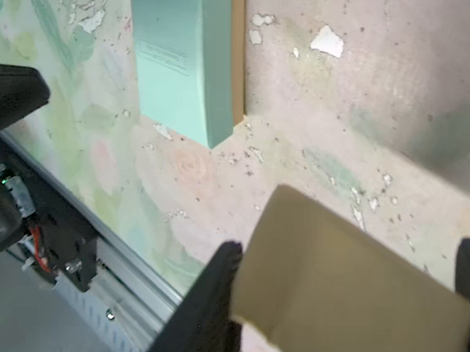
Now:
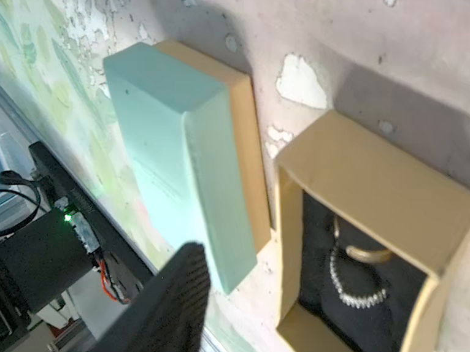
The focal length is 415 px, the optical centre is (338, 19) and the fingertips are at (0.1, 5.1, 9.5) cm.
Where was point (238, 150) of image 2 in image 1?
[231, 32]
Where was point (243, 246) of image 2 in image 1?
[226, 114]
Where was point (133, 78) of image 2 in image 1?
out of view
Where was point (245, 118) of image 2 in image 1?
[238, 7]
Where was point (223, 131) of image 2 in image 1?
[226, 4]
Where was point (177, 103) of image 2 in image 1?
out of view
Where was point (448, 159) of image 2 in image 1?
[385, 2]
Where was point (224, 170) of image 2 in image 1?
[221, 38]
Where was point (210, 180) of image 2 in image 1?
[212, 41]
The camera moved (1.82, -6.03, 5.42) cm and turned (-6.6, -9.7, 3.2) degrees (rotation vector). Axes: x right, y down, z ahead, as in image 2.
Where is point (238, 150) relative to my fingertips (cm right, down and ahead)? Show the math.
In image 1: (231, 32)
Lens distortion: small
Corrected for the turn = (231, 32) rotated by (6.6, 9.7, -3.2) degrees = (303, -12)
Disparity in y = -12 - 150 = -162 px
Pixels from centre = -12 - 19 = -31 px
Depth = (focal length * move down - pixels from centre * move ahead) / disparity = (415 * (-6.03) - (-31) * 5.42) / (-162) = (-2502.45 - (-168.02)) / (-162) = -2334.43 / (-162) = 14.4 cm
Right of the camera ≈ -3.5 cm
Down from the camera ≈ 4.2 cm
From the fingertips = (right, down, depth) - fingertips = (-3.5, 4.2, 14.4) - (0.1, 5.1, 9.5) = (-3.6, -0.9, 4.9) cm
Between the fingers? no
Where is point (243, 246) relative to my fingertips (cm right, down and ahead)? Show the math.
In image 1: (226, 114)
Lens distortion: small
Corrected for the turn = (226, 114) rotated by (6.6, 9.7, -3.2) degrees = (304, 67)
Disparity in y = 67 - 246 = -179 px
Pixels from centre = 67 - 19 = 48 px
Depth = (focal length * move down - pixels from centre * move ahead) / disparity = (415 * (-6.03) - 48 * 5.42) / (-179) = (-2502.45 - 260.16) / (-179) = -2762.61 / (-179) = 15.4 cm
Right of the camera ≈ -3.5 cm
Down from the camera ≈ 7.9 cm
From the fingertips = (right, down, depth) - fingertips = (-3.5, 7.9, 15.4) - (0.1, 5.1, 9.5) = (-3.6, 2.8, 5.9) cm
Between the fingers? no
